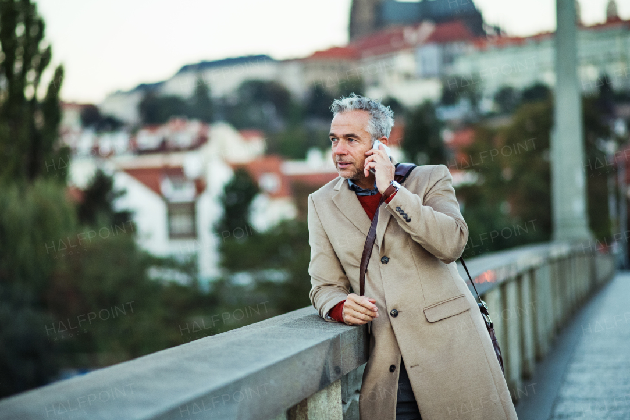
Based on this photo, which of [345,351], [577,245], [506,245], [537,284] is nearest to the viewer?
[345,351]

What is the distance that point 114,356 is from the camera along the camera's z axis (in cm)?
3747

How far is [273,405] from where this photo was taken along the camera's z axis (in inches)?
73.7

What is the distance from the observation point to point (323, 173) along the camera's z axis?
77.3 meters

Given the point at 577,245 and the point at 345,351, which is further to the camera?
the point at 577,245

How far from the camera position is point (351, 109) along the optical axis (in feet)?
8.64

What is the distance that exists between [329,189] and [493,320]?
2.20 meters

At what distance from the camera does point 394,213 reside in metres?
2.40

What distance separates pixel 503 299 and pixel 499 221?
82.4 ft

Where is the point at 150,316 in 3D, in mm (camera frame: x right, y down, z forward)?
(-8587, 5557, 39914)

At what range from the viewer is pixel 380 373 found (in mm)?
2524

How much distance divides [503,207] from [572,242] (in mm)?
31665

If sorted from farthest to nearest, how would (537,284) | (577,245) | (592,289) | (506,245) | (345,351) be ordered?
(506,245) → (592,289) → (577,245) → (537,284) → (345,351)

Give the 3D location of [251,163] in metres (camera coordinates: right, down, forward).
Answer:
(-6.35, -4.64, 75.70)

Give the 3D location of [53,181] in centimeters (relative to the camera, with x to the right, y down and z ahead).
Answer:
(-1308, -141, 3815)

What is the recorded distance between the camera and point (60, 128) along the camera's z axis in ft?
131

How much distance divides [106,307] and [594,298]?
30.6 m

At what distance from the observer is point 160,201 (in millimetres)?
69648

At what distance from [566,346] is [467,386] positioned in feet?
17.0

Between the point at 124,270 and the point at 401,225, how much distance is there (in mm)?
39031

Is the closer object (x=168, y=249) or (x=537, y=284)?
(x=537, y=284)

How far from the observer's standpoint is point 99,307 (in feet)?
130
